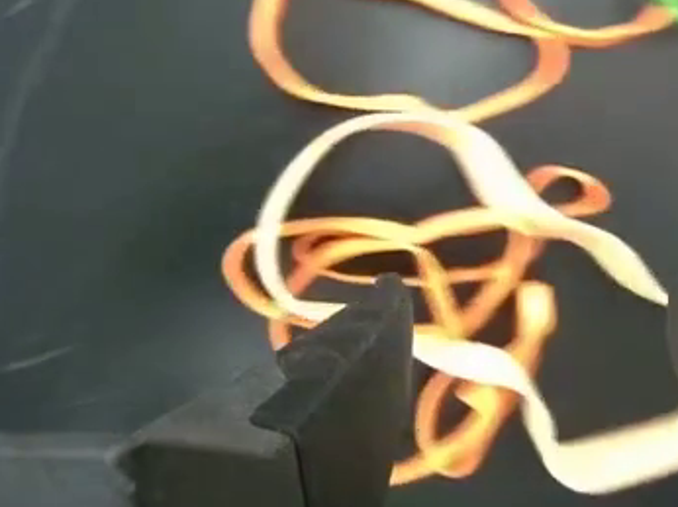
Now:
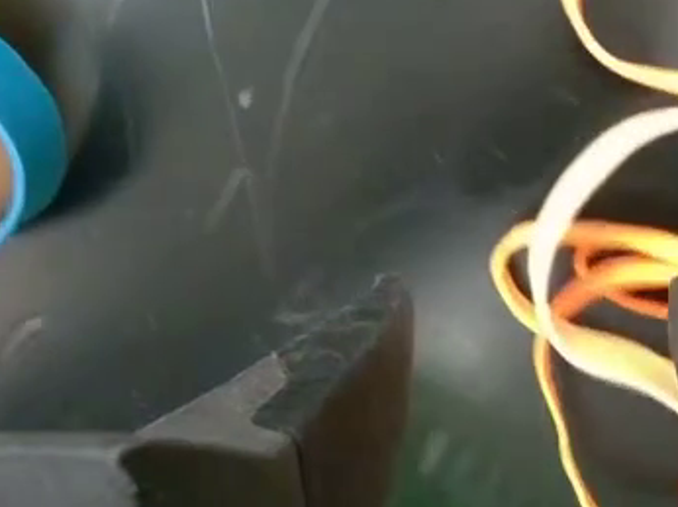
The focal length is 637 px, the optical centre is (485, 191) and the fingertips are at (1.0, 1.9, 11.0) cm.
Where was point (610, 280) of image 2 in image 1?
[324, 260]
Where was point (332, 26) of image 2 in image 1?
[48, 79]
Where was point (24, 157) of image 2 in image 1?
out of view
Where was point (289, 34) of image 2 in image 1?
[2, 88]
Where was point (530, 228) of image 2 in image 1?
[253, 228]
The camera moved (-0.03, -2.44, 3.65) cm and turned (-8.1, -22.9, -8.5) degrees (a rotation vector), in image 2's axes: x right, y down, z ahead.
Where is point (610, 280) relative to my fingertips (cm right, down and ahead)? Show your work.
In image 1: (324, 260)
Lens distortion: small
Without the rotation = (324, 260) rotated by (8.1, 22.9, 8.5) degrees = (581, 163)
Parallax in y = 163 − 280 = -117 px
Pixels from centre = 163 − 191 = -28 px
Depth = (focal length × move down − pixels from centre × move ahead) / parallax = (637 × (-2.44) − (-28) × 3.65) / (-117) = (-1554.28 − (-102.2)) / (-117) = -1452.08 / (-117) = 12.4 cm
Right of the camera = (x − centre x) × depth / focal length = (610 − 485) × 12.4 / 637 = 2.4 cm
Down from the camera = (y − centre y) × depth / focal length = (280 − 191) × 12.4 / 637 = 1.7 cm
Offset = (right, down, depth) − fingertips = (2.4, 1.7, 12.4) − (1.0, 1.9, 11.0) = (1.4, -0.2, 1.4) cm
Would closing now pinch that exact spot? maybe
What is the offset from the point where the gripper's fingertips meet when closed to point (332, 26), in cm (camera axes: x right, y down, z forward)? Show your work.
In image 1: (48, 79)
Lens distortion: small
Without the rotation = (48, 79) rotated by (8.1, 22.9, 8.5) degrees = (369, -31)
Parallax in y = -31 − 26 = -57 px
Pixels from centre = -31 − 191 = -222 px
Depth = (focal length × move down − pixels from centre × move ahead) / parallax = (637 × (-2.44) − (-222) × 3.65) / (-57) = (-1554.28 − (-810.3)) / (-57) = -743.98 / (-57) = 13.1 cm
Right of the camera = (x − centre x) × depth / focal length = (332 − 485) × 13.1 / 637 = -3.1 cm
Down from the camera = (y − centre y) × depth / focal length = (26 − 191) × 13.1 / 637 = -3.4 cm
Offset = (right, down, depth) − fingertips = (-3.1, -3.4, 13.1) − (1.0, 1.9, 11.0) = (-4.1, -5.3, 2.1) cm
Would closing now pinch that exact spot? no
